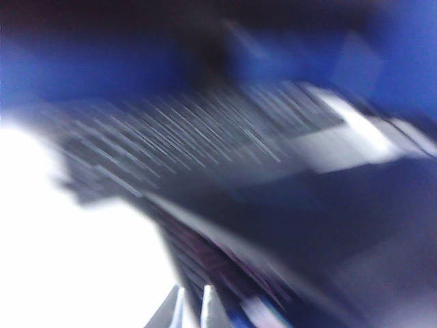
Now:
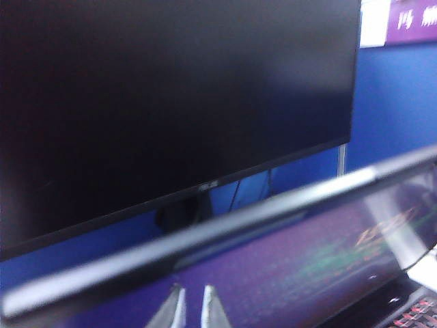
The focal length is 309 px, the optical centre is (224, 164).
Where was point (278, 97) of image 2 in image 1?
out of view
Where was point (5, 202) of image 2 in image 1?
out of view
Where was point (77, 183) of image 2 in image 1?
out of view
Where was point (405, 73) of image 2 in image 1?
out of view
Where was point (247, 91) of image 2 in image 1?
out of view
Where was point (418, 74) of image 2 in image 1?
out of view
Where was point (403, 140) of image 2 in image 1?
[416, 56]
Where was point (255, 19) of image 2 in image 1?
out of view
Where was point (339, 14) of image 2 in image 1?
out of view
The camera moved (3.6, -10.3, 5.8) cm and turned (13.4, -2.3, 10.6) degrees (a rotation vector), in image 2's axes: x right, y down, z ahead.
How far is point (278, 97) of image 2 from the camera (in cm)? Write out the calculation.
Match in image 1: out of view, so can't triangulate
Depth by eye: about 42.6 cm
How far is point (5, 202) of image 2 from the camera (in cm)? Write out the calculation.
Match in image 1: out of view, so can't triangulate
Depth by eye: about 26.5 cm
